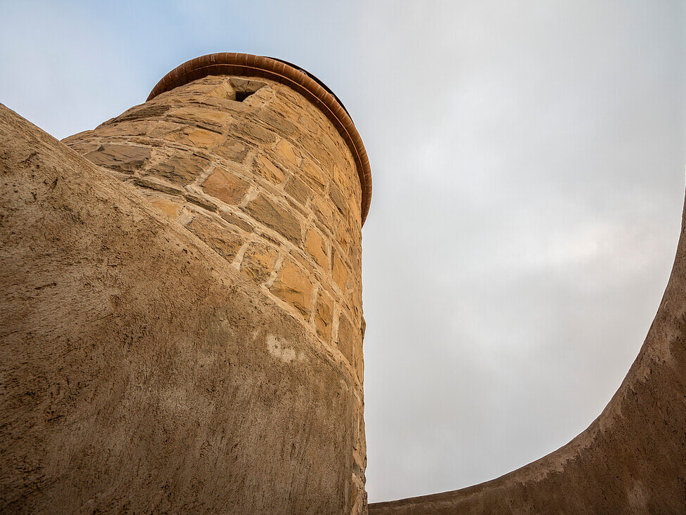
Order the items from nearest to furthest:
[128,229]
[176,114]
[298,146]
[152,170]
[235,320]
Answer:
[128,229] → [235,320] → [152,170] → [176,114] → [298,146]

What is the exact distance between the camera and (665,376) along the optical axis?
2.03 meters

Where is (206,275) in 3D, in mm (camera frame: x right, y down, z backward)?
(-377, 48, -1140)

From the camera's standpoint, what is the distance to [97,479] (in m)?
0.78

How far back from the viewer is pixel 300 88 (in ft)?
12.5

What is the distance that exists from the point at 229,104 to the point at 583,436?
3.03 m

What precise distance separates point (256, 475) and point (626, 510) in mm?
2386

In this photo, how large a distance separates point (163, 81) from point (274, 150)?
2.63m

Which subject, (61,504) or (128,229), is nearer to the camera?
(61,504)

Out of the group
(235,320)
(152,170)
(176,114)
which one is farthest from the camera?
(176,114)

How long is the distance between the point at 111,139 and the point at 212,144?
454 mm

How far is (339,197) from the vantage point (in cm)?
282

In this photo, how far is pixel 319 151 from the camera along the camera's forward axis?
117 inches

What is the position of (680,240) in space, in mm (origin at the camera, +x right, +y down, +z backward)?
(1351, -68, -1723)

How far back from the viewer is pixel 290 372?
4.18 ft

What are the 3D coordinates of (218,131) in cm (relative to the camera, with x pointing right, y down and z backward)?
(-65, -65, -215)

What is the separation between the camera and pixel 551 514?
283 cm

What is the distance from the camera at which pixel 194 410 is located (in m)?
0.98

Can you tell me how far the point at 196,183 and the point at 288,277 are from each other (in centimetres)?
54

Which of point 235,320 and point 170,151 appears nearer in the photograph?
point 235,320

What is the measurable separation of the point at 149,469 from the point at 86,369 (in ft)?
0.83

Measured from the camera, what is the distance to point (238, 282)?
1.25m
